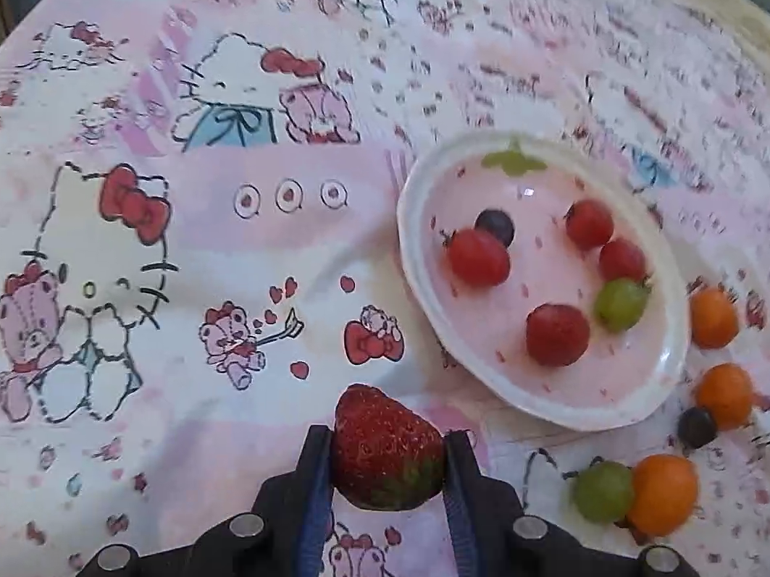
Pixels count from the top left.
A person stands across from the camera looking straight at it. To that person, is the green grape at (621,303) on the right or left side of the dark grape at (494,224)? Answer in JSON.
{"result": "left"}
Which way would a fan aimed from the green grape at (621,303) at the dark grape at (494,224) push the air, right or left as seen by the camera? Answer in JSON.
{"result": "left"}
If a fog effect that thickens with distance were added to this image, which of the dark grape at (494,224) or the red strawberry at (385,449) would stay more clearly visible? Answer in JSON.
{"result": "the red strawberry"}
